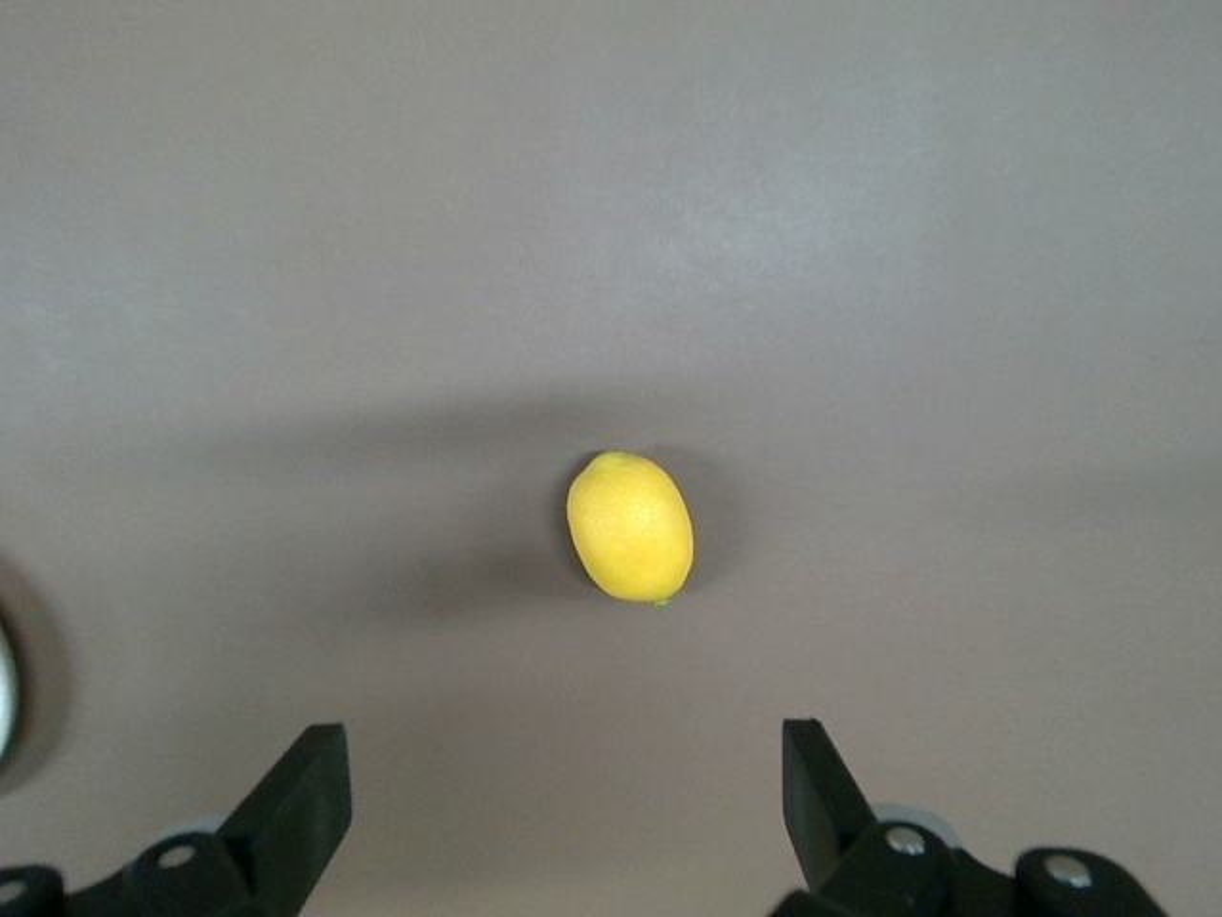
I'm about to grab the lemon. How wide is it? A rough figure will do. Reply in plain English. The span of the lemon from edge to edge is 7 cm.
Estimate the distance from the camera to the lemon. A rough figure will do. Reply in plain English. In this image, the depth of the lemon is roughly 39 cm.
